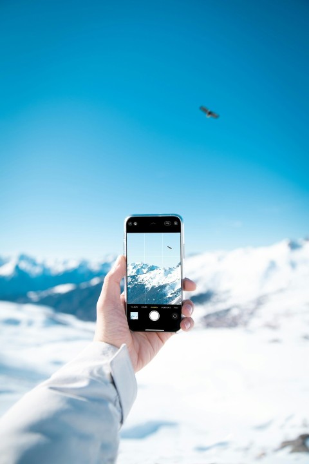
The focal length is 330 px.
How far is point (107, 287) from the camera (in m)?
0.365
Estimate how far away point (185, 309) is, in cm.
38.4
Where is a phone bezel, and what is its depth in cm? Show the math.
Position in the image: (181, 250)
Edges: (144, 331), (156, 214)
Span in the image = sqrt((156 - 144)^2 + (331 - 214)^2) = 118 px
Real span: about 14.6 cm
Depth = focal length * real span / span in the image = 330 * 14.6 / 118 = 40.8 cm
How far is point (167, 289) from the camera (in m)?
0.394
